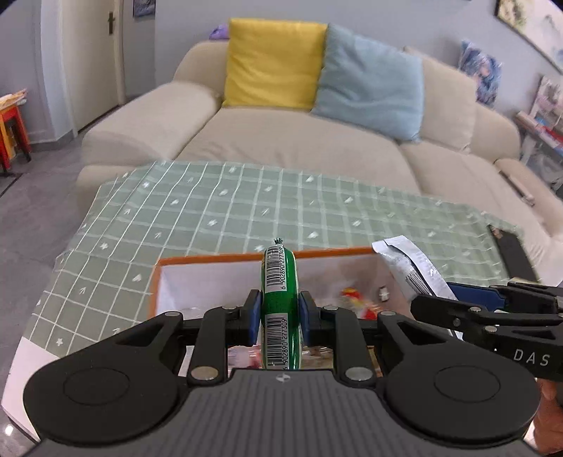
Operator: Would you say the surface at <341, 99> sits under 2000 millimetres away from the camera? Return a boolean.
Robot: True
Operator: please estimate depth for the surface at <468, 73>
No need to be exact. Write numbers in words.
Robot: Nine hundred thirty-nine millimetres
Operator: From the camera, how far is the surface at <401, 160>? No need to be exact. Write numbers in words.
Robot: Seven hundred ninety-six millimetres
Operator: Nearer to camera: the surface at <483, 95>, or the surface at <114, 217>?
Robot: The surface at <114, 217>
